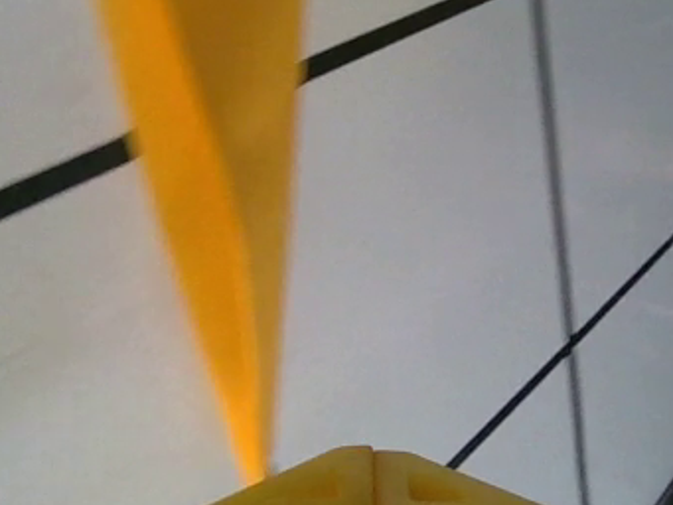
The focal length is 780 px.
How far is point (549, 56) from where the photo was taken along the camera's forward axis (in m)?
0.178

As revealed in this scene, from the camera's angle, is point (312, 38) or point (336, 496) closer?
point (336, 496)

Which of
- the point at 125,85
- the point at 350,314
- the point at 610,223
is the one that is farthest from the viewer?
the point at 610,223

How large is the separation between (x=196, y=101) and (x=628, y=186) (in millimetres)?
149

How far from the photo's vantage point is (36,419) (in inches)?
4.24

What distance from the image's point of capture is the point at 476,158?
0.166 metres

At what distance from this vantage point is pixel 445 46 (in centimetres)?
15.1

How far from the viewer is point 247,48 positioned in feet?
0.382

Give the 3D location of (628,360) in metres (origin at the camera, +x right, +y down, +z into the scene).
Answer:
(0.091, 0.033, 0.242)

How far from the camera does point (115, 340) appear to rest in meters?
0.114

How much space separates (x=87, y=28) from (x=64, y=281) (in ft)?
0.111

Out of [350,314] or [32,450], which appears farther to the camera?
[350,314]

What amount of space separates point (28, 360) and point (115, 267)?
1.7 cm

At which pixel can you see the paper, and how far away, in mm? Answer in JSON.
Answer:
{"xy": [202, 83], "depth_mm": 111}

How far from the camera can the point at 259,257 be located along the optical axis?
0.419 ft

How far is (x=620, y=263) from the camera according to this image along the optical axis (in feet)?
0.737

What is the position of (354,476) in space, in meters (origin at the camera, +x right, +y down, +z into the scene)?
(0.002, 0.024, 0.084)
